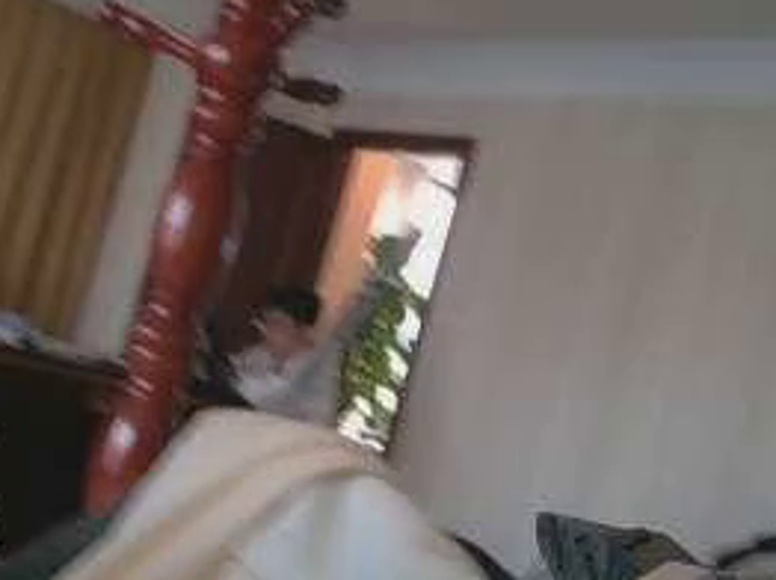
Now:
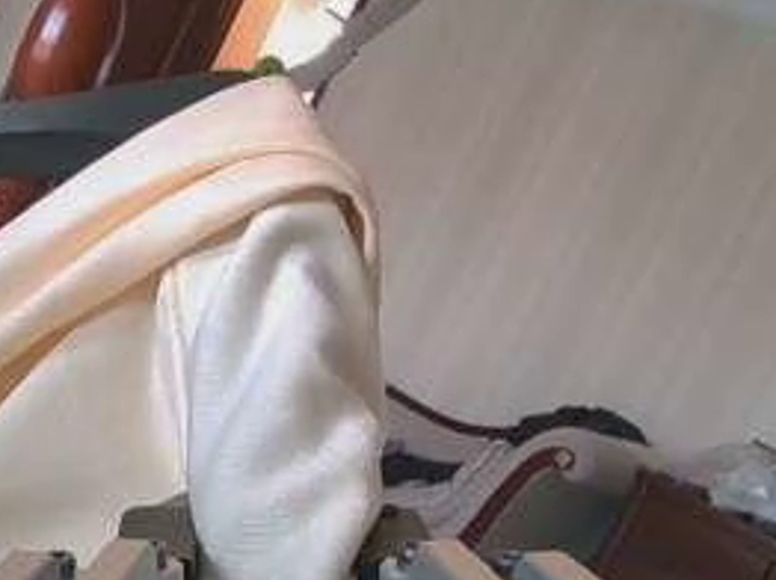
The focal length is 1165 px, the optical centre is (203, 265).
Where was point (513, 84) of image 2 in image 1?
[634, 217]
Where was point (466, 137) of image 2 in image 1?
[597, 277]
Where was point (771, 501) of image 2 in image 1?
out of view
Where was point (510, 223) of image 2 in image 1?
[661, 355]
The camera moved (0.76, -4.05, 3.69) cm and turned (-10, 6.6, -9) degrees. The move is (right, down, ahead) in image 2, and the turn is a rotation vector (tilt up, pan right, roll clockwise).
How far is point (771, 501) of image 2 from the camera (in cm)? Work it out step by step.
Same point in image 1: out of view, so can't triangulate
Estimated depth ≈ 298.8 cm
